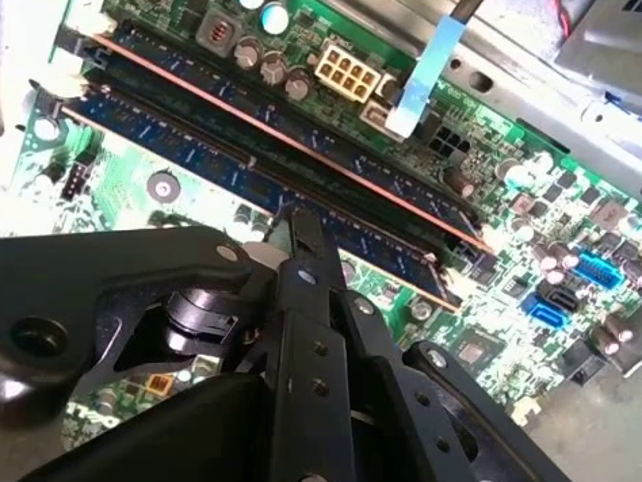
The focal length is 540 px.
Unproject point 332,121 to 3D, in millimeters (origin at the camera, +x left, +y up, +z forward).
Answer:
(-4, 40, 184)

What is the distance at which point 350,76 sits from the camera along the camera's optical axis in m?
0.166

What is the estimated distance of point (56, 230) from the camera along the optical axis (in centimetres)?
19.7

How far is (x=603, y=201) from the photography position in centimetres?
20.8

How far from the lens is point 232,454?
6.9cm

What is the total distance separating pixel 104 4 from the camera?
0.533 feet

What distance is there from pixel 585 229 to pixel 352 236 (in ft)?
0.320

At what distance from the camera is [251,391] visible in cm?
8.2

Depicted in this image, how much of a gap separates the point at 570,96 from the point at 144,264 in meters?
0.176

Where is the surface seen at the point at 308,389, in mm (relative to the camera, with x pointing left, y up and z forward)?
(2, -22, 79)

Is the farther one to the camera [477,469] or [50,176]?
[50,176]

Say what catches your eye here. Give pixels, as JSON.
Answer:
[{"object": "flat blue cable", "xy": [421, 73]}]

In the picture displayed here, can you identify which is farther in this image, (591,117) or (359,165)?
(591,117)

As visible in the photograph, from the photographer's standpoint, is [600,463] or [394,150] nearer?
[394,150]

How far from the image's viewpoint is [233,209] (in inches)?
7.76

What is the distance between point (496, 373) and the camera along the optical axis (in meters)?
0.243

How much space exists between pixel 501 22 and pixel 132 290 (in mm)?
162

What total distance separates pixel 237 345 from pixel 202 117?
0.096m
